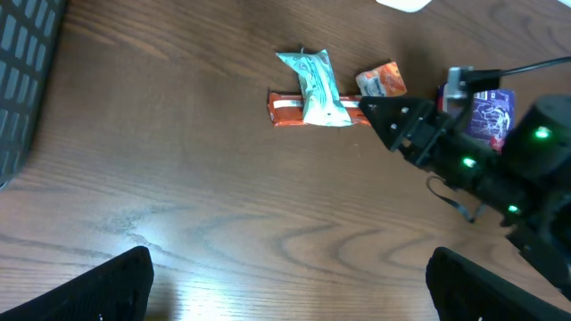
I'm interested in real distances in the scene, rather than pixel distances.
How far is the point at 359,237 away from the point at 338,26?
33.5 centimetres

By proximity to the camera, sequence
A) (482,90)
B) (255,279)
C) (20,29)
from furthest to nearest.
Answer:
(255,279)
(482,90)
(20,29)

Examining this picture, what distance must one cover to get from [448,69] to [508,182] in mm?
306

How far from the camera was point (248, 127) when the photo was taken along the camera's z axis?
406mm

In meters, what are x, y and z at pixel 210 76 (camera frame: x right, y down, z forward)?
(-0.104, -0.114, 0.388)

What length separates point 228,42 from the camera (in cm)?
39.5

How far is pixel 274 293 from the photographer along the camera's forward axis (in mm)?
421

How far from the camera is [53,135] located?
33.3cm

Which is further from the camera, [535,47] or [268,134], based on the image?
[535,47]

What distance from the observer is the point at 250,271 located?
0.409 meters

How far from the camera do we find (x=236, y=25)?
0.399 m

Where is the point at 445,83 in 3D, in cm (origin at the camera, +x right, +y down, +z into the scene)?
(28.3, -14.0, 51.6)

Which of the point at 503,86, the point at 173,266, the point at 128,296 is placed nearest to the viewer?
the point at 128,296

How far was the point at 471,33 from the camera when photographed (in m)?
0.536

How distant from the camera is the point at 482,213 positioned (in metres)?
0.550

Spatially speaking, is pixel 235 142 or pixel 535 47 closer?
pixel 235 142

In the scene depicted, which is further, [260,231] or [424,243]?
[424,243]

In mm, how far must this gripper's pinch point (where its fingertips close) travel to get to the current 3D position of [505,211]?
303

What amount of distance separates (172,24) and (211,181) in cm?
21.0

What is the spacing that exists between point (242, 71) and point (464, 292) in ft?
1.243

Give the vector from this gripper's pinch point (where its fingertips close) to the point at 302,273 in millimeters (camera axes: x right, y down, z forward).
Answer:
(23, 134, 339)

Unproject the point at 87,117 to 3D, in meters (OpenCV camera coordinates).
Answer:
(-0.239, -0.053, 0.344)

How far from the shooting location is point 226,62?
1.295ft

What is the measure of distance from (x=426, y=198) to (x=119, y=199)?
47.5cm

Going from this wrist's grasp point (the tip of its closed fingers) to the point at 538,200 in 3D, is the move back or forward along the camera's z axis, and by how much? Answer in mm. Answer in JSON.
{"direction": "forward", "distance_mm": 180}

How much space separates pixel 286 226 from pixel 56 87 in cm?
33.6

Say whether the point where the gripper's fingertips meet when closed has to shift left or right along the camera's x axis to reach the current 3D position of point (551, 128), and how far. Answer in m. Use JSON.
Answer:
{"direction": "right", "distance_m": 0.218}
